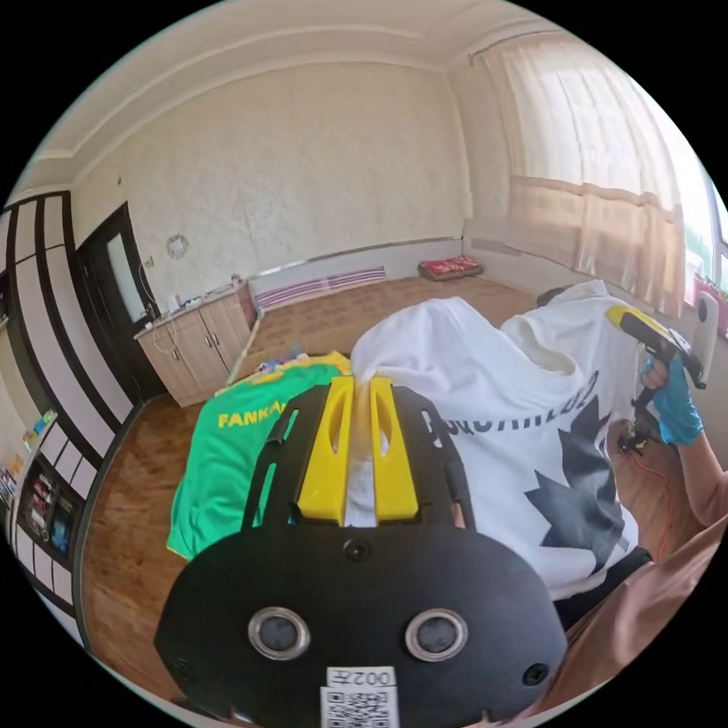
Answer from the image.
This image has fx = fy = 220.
For point (x=334, y=223) versus point (x=277, y=402), closer to the camera is point (x=277, y=402).
Point (x=369, y=232) is at a depth of 7.6 ft.
Relative to the camera, point (x=347, y=214) sits at a depth of 7.1 ft.
The depth of point (x=267, y=288) is 7.7 ft.
From where the picture was taken, point (x=495, y=277) is about 7.2 ft away.
The depth of point (x=380, y=183) is 6.7 ft.
As the crow flies, point (x=369, y=232) to point (x=277, y=402) is 7.5 ft.
